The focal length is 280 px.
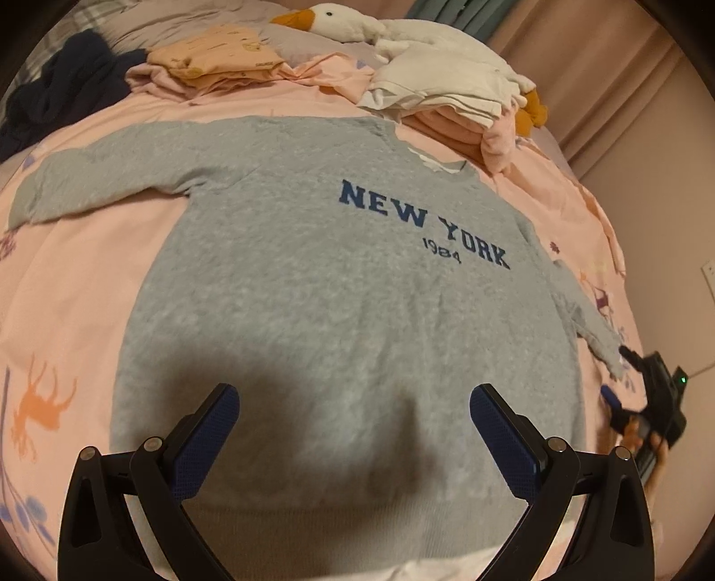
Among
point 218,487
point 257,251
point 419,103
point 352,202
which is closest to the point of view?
point 218,487

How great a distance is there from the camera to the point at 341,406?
0.154m

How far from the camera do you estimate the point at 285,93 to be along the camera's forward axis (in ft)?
1.082

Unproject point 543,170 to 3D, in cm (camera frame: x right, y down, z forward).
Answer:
(43.8, -32.2, 47.9)

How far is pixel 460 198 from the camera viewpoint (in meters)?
0.338

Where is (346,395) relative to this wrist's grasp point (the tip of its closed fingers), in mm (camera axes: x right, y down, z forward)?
(-6, 18, 28)

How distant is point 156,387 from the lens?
11.9cm

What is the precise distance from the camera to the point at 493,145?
36.4 cm

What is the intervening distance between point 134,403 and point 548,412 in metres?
0.337

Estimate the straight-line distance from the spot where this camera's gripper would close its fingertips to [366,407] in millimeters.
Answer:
37

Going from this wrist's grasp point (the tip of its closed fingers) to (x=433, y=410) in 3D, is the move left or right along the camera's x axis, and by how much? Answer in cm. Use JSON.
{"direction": "right", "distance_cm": 5.0}

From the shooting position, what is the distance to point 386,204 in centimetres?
26.5

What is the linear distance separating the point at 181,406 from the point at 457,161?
0.466 m

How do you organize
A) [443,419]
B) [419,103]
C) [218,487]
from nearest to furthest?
[218,487]
[443,419]
[419,103]

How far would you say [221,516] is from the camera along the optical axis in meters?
0.095

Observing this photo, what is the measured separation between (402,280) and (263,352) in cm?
12.2

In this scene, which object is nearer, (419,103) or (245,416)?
(245,416)

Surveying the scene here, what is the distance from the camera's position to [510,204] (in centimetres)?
39.5

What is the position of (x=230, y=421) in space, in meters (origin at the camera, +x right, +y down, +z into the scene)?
(-0.050, 0.046, 0.095)

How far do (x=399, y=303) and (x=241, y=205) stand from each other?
147 millimetres

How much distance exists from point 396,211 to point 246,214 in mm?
146

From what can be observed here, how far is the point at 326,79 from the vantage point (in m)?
0.361

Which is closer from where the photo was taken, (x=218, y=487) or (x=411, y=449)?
(x=218, y=487)

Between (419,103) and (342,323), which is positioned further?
(419,103)

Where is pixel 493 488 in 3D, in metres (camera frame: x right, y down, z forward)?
(0.100, 0.133, 0.152)

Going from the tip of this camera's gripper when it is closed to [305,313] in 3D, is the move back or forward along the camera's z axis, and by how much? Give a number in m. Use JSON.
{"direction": "forward", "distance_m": 0.045}

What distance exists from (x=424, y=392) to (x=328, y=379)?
64 mm
